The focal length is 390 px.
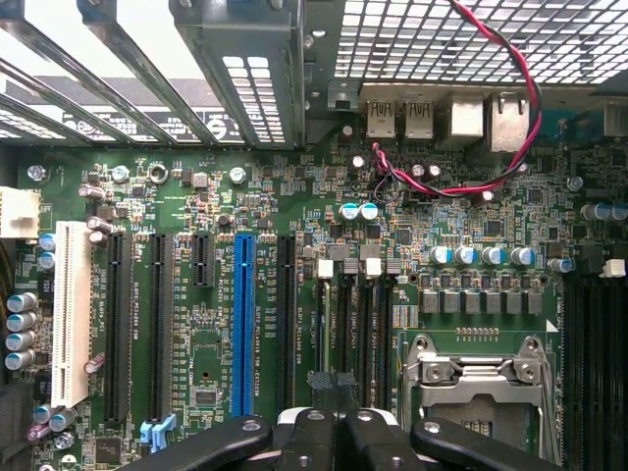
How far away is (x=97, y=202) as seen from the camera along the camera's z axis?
7.57 inches

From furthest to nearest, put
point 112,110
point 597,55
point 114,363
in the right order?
point 114,363 → point 112,110 → point 597,55

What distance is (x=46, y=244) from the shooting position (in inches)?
7.24

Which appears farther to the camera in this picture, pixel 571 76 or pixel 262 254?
pixel 262 254

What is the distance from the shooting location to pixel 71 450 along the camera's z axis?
7.49 inches

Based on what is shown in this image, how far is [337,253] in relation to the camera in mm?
190

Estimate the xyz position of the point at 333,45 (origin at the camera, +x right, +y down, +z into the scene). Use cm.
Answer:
(0.7, -6.6, 13.1)

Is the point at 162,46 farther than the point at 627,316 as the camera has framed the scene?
No

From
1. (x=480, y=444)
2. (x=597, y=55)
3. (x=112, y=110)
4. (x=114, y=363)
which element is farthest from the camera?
(x=114, y=363)

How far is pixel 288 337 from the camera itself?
188mm

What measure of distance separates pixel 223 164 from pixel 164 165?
3.0cm

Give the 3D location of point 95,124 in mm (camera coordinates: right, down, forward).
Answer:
(-93, -49, 163)

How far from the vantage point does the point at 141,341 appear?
19.1cm

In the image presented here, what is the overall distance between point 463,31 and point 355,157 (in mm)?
73

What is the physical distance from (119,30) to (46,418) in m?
0.18

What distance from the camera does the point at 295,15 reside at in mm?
86

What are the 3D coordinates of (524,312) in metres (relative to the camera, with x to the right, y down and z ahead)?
(0.107, 0.037, 0.194)

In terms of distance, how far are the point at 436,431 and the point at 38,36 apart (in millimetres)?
134

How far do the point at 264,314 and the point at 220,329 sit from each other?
2.3 cm

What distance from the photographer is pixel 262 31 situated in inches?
3.42

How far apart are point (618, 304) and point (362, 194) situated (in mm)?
140

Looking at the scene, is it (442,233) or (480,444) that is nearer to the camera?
(480,444)

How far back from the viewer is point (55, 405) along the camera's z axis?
0.17m
